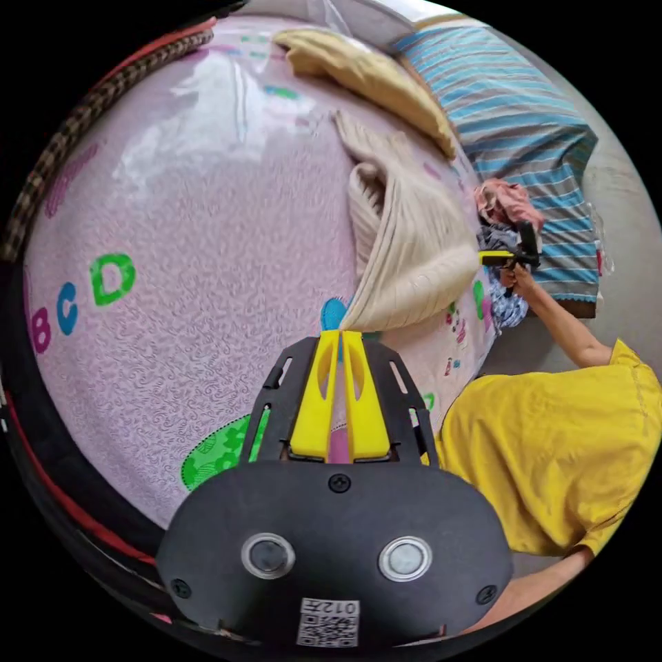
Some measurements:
The point at (x=375, y=352) sits 106 millimeters from the camera.
The point at (x=240, y=283) sits 158 millimeters from the camera.
The estimated depth of the point at (x=197, y=294) from the camera is 138 millimeters.
Relative to the camera, the point at (x=467, y=455) sits at a depth of 276 millimeters.
